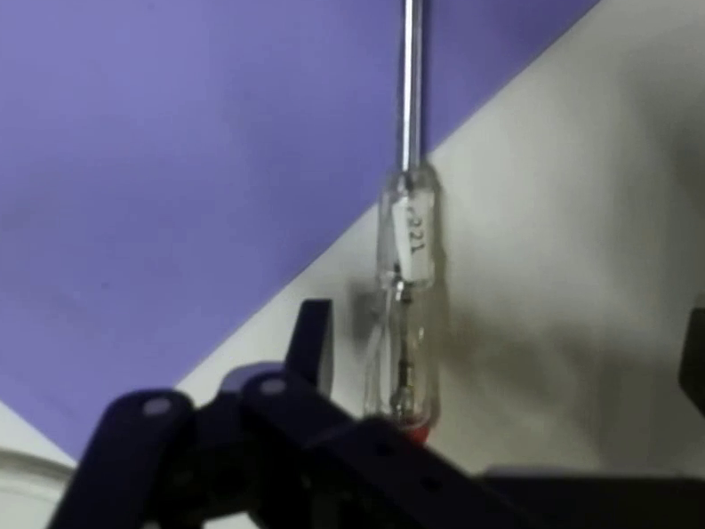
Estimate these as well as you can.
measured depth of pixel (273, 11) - 15.6 cm.
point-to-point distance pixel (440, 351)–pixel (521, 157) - 5.8 cm.
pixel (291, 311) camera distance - 18.1 cm.
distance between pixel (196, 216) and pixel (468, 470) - 10.7 cm.
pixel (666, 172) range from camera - 16.2 cm.
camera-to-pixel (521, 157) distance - 16.3 cm.
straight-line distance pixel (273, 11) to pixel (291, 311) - 7.8 cm.
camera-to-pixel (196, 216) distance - 17.4 cm.
